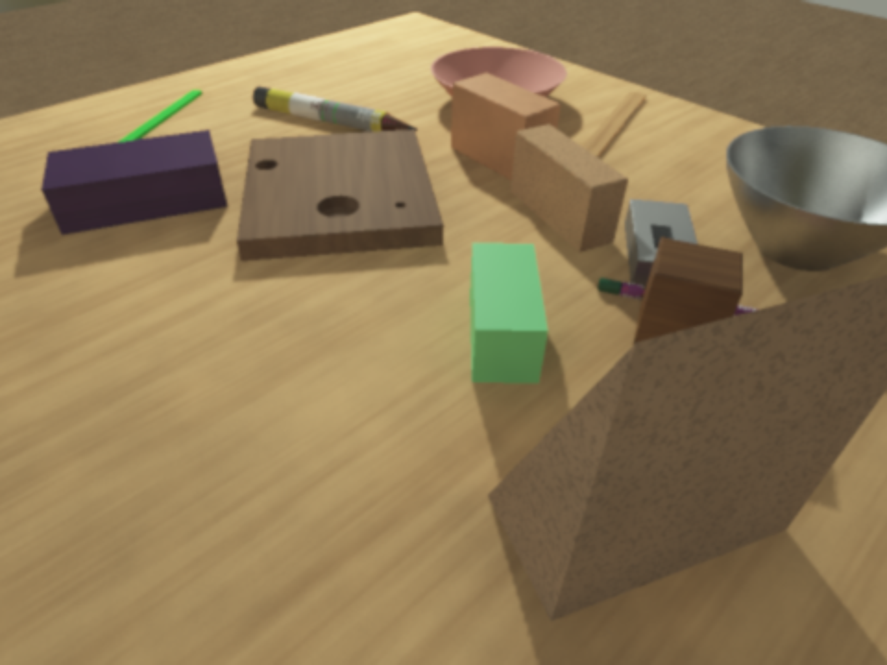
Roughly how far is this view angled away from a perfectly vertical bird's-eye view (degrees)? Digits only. 48
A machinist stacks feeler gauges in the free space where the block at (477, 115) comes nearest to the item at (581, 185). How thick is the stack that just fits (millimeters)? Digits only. 6
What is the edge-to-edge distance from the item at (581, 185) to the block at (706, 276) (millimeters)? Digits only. 55
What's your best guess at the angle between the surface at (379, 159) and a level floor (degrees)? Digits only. 0
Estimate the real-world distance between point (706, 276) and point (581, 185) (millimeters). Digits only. 97
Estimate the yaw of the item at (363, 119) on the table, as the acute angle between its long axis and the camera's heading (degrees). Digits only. 67
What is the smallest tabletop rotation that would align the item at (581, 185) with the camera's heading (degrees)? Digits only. 27
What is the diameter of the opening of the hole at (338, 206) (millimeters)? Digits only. 25
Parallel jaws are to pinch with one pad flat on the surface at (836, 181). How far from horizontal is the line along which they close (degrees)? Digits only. 33
